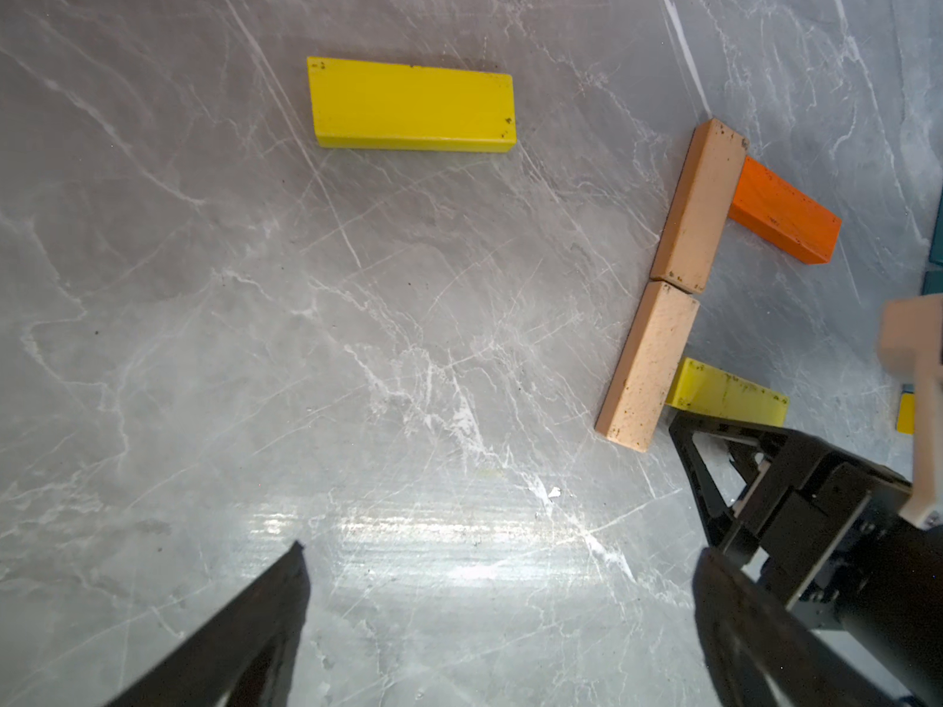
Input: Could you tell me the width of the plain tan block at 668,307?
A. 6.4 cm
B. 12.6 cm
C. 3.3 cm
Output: C.
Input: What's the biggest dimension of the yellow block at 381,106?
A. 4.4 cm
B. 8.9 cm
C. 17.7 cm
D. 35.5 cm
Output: B.
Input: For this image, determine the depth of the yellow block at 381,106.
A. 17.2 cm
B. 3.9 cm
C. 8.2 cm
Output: A.
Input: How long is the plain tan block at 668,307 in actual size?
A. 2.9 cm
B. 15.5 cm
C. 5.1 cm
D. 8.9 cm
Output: D.
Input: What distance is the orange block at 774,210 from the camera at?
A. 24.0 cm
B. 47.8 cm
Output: A.
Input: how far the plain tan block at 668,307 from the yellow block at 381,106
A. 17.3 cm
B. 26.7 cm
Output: A.
